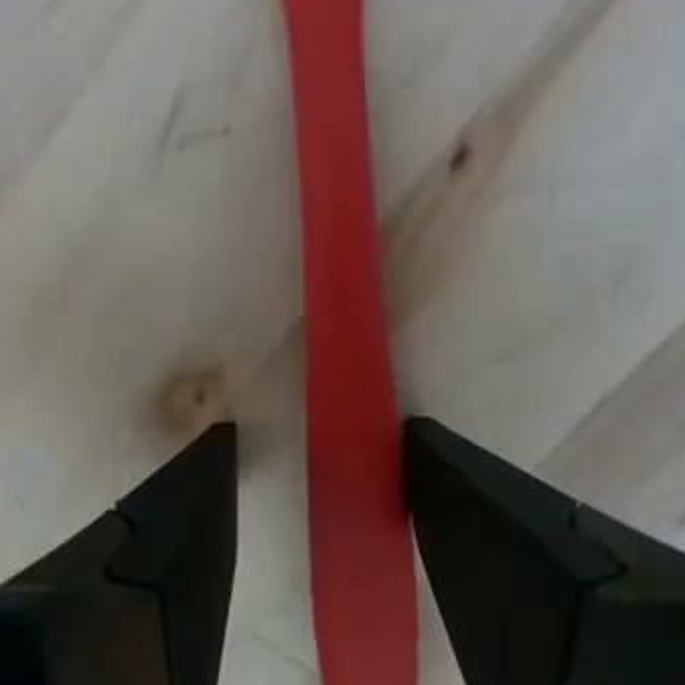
I'm trying to aim at the red spoon — tell me the sideways and up/down shift. Report lengths in inches. -> Jog 0.3 inches to the right and 0.5 inches down.
What distance separates the red spoon from the camera in inches? -> Looks like 4.2 inches.
